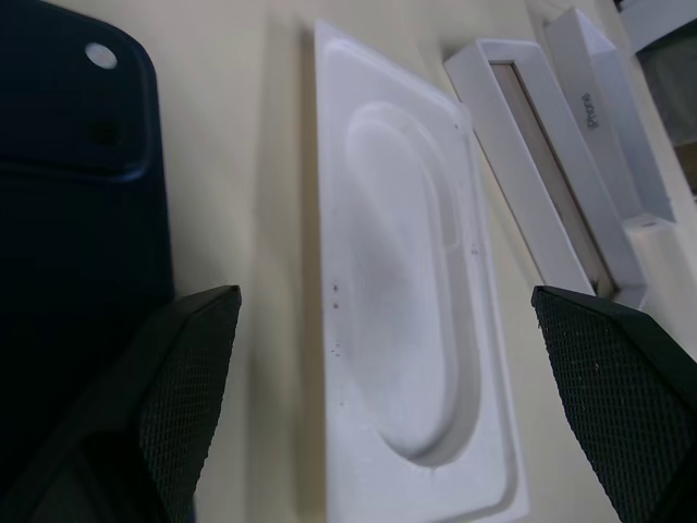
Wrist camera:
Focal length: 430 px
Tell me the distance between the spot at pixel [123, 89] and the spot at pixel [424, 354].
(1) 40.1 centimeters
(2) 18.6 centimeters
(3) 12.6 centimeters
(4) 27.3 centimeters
3
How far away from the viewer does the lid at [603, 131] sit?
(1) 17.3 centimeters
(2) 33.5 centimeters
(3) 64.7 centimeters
2
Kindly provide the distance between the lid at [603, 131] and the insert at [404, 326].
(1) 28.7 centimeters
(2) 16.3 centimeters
1
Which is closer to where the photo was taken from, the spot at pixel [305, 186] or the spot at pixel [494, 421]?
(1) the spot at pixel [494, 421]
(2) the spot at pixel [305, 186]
2
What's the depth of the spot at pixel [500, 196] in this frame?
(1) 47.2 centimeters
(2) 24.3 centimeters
2
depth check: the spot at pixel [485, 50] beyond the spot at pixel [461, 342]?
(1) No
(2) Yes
2
